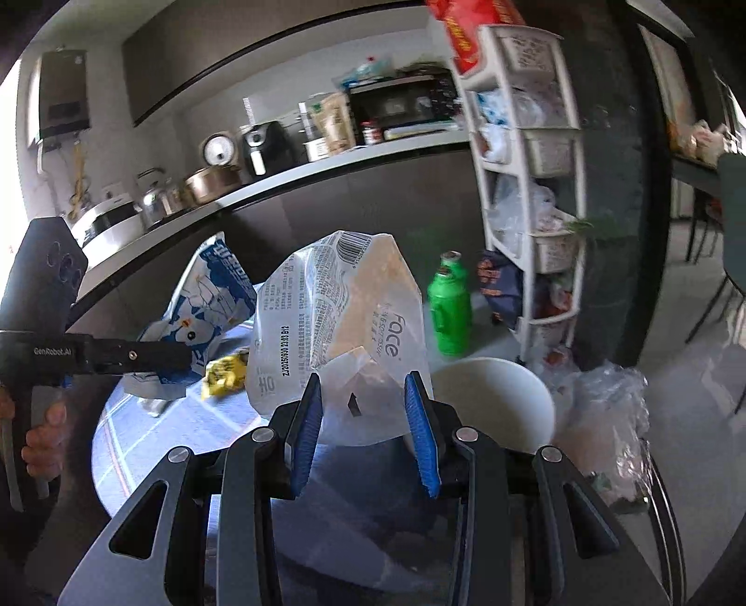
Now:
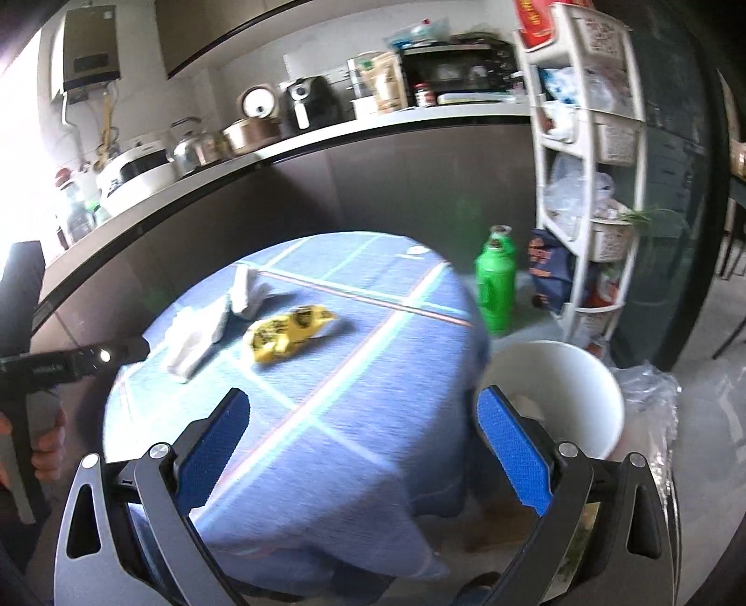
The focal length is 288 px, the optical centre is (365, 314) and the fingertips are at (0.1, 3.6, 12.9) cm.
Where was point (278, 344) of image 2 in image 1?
[227, 380]
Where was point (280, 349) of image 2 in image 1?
[230, 384]
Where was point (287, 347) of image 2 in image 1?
[234, 383]
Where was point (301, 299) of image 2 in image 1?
[248, 341]
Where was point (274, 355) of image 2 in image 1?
[225, 389]
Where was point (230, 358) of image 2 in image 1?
[192, 394]
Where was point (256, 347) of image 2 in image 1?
[211, 383]
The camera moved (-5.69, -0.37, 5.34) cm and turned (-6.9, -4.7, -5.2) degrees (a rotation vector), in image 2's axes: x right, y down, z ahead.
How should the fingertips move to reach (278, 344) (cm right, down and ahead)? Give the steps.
In image 1: (227, 380)
Lens distortion: too large to triangulate
Estimated depth: about 28.3 cm
Right of the camera: about -8.8 cm
Down from the camera: about 3.1 cm
Offset = (right, down, depth) - fingertips = (-8.8, 3.1, 28.3) - (0.1, 3.6, 12.9) = (-8.9, -0.5, 15.4) cm
Is that point where the fingertips would close? no
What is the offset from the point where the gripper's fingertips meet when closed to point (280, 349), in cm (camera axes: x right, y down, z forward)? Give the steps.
In image 1: (230, 384)
Lens distortion: too large to triangulate
Estimated depth: about 28.3 cm
Right of the camera: about -8.6 cm
Down from the camera: about 3.6 cm
Offset = (right, down, depth) - fingertips = (-8.6, 3.6, 28.3) - (0.1, 3.6, 12.9) = (-8.7, 0.0, 15.4) cm
Is that point where the fingertips would close? no
